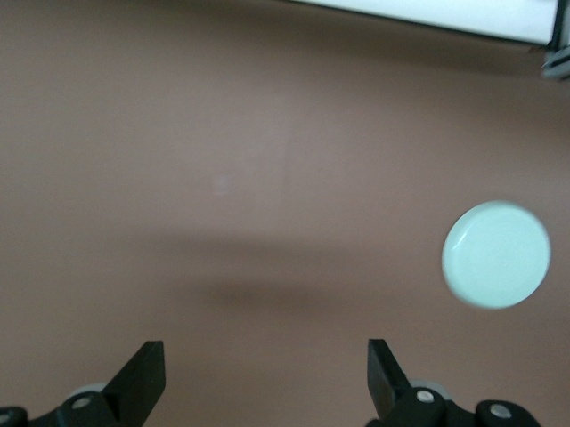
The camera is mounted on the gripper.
The distance from the camera to the green plate at (496, 256) is 549 mm.
Along the camera's viewing axis, the spot at pixel (223, 47) is 499 mm out.
Seen from the camera, the spot at pixel (230, 181) lies at a depth of 524 mm.
The range from the camera to the spot at pixel (467, 224) is 550 mm.
In camera coordinates, the spot at pixel (221, 260) has a depth of 534 mm.
